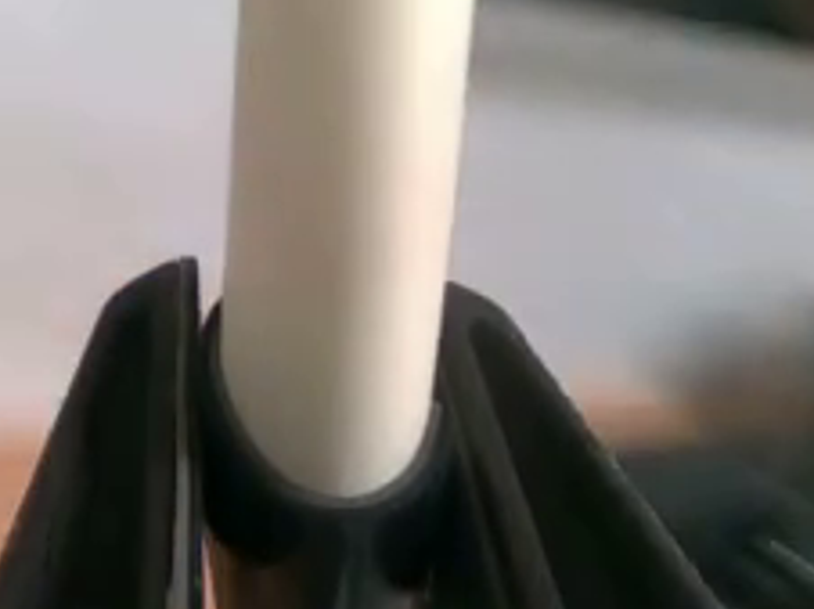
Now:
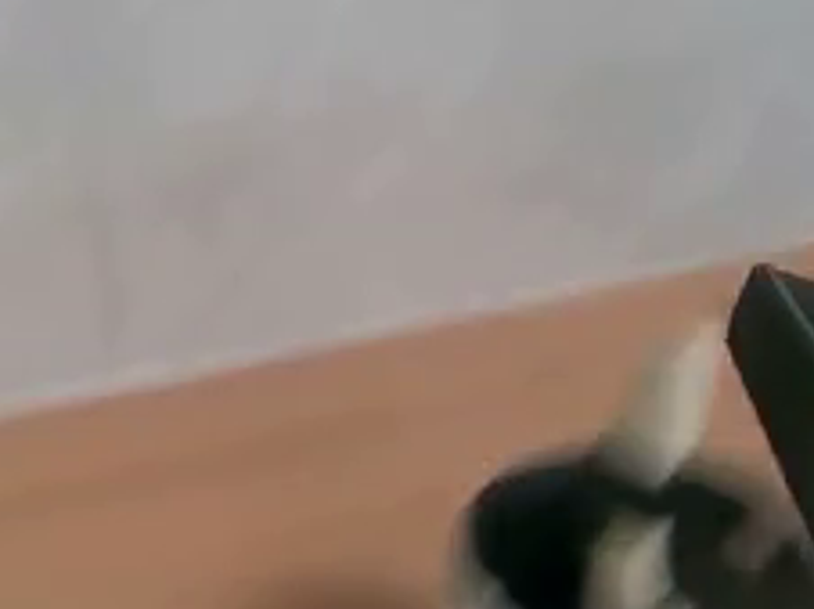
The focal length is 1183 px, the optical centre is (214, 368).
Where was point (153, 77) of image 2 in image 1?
out of view
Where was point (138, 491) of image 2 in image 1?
out of view
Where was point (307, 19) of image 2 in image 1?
out of view
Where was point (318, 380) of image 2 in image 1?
out of view
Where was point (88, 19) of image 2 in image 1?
out of view
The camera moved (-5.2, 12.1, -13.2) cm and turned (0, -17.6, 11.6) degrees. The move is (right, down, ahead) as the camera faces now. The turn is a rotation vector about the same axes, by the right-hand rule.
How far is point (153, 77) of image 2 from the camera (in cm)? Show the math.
Same point in image 1: out of view, so can't triangulate
Estimated depth ≈ 81.0 cm
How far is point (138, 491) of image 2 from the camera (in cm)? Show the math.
Same point in image 1: out of view, so can't triangulate
Estimated depth ≈ 77.5 cm
